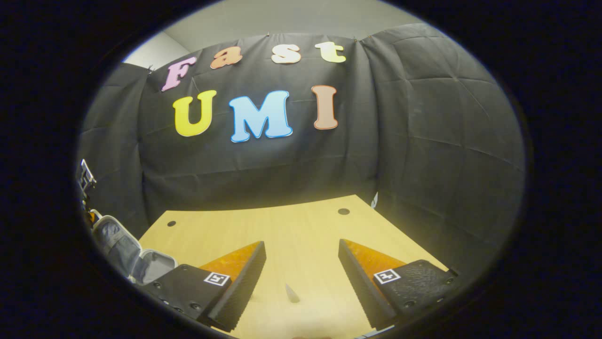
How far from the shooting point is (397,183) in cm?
77.8

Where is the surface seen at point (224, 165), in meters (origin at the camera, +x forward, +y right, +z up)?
(0.735, -0.376, 0.114)

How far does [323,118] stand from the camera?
0.771 metres

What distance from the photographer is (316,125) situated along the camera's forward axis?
2.544ft

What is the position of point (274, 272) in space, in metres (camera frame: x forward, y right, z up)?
(0.352, -0.060, -0.269)

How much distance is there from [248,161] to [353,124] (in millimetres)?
642

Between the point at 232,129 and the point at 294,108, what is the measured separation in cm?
34.3

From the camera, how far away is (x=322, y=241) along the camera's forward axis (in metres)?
0.478

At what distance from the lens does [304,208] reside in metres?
0.698

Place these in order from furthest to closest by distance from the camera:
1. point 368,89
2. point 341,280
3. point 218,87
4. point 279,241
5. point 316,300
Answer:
point 368,89
point 218,87
point 279,241
point 341,280
point 316,300

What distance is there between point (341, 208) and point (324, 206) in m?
0.082

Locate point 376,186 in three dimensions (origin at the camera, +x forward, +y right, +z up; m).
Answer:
(0.971, 0.549, -0.018)

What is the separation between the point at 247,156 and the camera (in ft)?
2.449

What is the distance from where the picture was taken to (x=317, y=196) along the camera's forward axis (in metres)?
0.890

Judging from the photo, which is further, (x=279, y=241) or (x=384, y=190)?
(x=384, y=190)

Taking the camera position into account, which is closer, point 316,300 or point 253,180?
point 316,300

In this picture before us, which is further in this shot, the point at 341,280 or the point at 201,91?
the point at 201,91

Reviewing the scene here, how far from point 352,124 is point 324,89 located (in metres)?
0.284

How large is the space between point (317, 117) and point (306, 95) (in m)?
0.151

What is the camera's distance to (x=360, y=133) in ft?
2.727

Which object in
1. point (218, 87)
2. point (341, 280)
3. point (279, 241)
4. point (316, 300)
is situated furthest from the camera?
point (218, 87)

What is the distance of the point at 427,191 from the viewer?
574 millimetres

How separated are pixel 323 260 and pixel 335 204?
380 millimetres
